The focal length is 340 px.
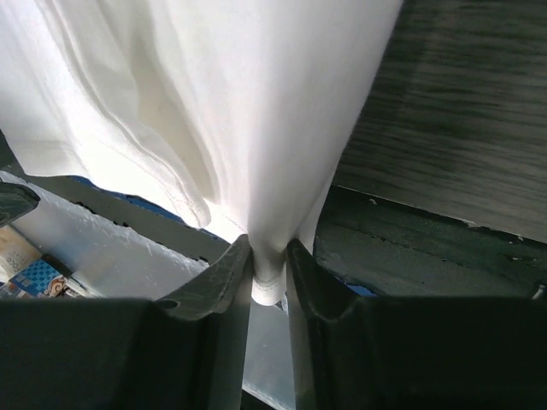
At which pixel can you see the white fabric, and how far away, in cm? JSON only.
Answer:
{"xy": [214, 102], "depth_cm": 11.2}

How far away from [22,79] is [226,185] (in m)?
0.109

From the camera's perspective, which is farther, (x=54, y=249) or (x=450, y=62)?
(x=54, y=249)

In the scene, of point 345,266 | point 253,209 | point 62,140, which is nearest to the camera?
point 253,209

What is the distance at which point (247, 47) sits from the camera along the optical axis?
0.090 meters

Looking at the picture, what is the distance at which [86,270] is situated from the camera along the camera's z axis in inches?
20.95

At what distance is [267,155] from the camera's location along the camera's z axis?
110mm

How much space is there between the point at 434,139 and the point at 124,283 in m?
0.440

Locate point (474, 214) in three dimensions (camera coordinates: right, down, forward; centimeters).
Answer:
(5.9, 0.3, 9.8)

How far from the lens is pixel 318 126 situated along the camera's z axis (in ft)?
0.321

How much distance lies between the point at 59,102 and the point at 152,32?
5.6cm

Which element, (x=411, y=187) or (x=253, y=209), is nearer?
(x=411, y=187)

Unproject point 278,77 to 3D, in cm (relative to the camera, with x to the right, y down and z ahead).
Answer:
(0.1, -3.5, 9.1)

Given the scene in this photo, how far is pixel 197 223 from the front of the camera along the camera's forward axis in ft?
0.499

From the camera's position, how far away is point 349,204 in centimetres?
12.2

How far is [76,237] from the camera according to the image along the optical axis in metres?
0.392

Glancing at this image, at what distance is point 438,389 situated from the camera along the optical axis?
0.097 ft

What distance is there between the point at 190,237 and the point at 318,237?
98 mm
